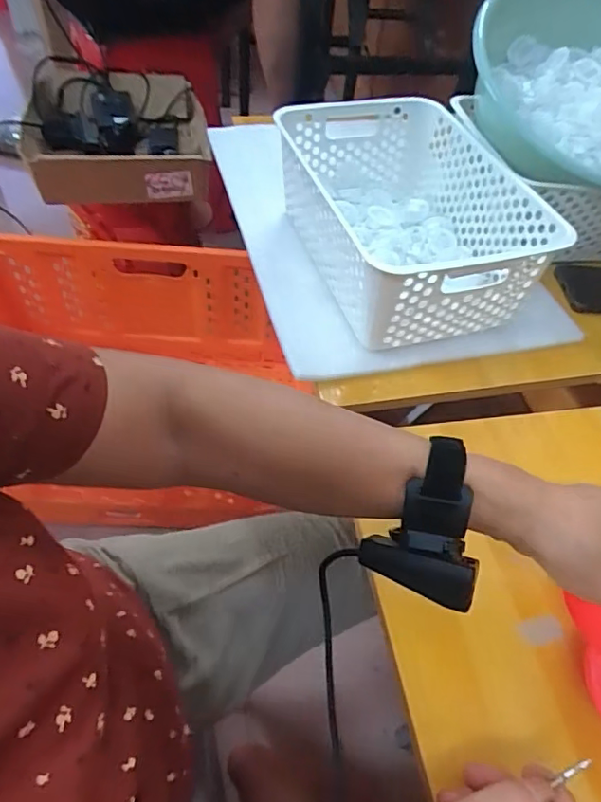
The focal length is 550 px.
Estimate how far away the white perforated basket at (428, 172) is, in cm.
60.6
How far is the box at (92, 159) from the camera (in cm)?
98.5
